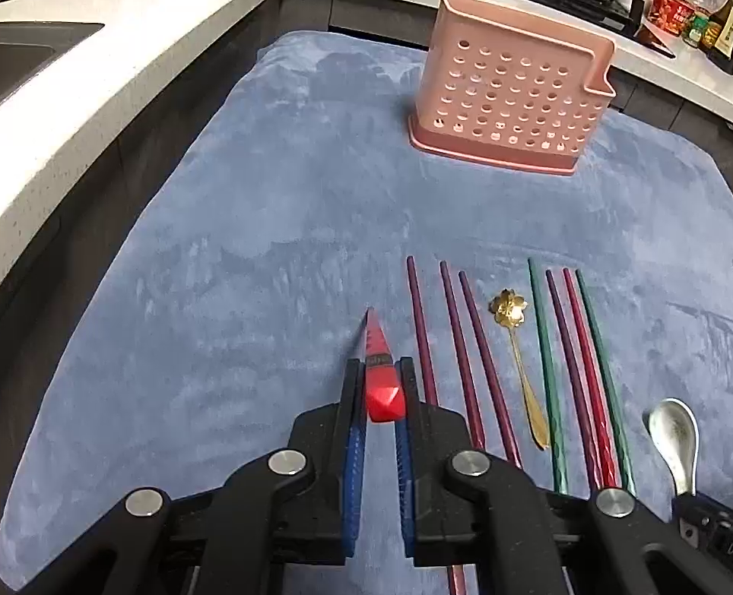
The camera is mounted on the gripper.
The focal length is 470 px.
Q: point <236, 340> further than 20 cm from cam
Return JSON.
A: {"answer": true}
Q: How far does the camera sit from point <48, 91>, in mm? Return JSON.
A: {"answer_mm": 309}
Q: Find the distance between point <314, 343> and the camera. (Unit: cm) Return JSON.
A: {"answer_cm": 30.0}
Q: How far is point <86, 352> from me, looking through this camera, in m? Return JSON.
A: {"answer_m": 0.265}
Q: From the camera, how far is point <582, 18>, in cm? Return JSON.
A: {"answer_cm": 72.1}
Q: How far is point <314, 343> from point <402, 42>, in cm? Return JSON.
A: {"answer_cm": 66.7}
